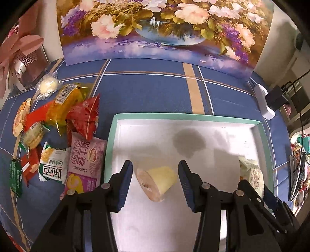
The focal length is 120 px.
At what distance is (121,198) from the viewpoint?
0.235ft

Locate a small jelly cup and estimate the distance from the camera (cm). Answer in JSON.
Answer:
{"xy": [156, 182], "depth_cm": 11.7}

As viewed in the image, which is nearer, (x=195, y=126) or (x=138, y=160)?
(x=138, y=160)

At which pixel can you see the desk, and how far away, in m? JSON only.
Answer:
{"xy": [155, 87], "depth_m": 0.225}

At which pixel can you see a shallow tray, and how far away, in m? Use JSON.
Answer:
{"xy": [186, 116], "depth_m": 0.171}

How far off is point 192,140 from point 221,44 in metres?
0.267

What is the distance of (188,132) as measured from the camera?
0.187 m

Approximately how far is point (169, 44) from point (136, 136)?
236 mm

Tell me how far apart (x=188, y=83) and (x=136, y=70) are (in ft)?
0.404

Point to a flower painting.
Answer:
(165, 29)

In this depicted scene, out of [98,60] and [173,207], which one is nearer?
[173,207]

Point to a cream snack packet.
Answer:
(252,172)

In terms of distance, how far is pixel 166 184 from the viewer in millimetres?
123

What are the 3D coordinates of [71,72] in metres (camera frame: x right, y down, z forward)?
(-0.230, -0.167, 0.238)

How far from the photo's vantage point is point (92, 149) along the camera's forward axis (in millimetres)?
137

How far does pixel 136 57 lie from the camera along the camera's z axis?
0.860ft

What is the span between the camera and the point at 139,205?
140 millimetres

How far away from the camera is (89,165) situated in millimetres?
126

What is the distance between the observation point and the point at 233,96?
0.241m

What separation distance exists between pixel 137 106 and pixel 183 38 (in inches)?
8.10

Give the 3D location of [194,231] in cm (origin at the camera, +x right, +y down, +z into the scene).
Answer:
(6.0, 14.7, 12.6)

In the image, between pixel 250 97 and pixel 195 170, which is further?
pixel 250 97

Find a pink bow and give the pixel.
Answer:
(29,44)
